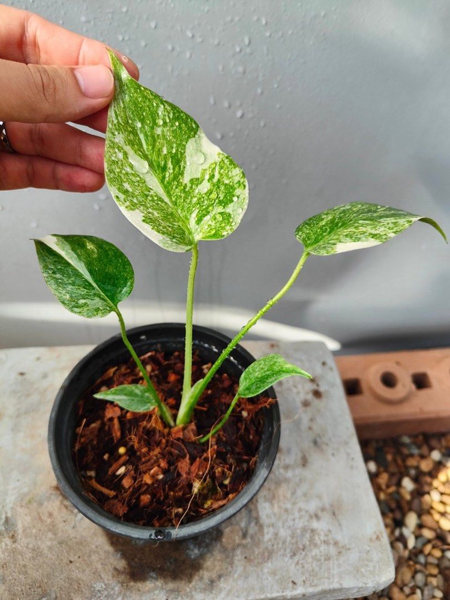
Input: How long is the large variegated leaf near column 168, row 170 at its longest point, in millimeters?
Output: 96mm
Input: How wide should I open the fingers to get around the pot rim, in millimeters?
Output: 116mm
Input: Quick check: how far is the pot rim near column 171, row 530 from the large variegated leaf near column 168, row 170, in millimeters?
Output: 180mm
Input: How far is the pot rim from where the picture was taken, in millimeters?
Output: 298mm
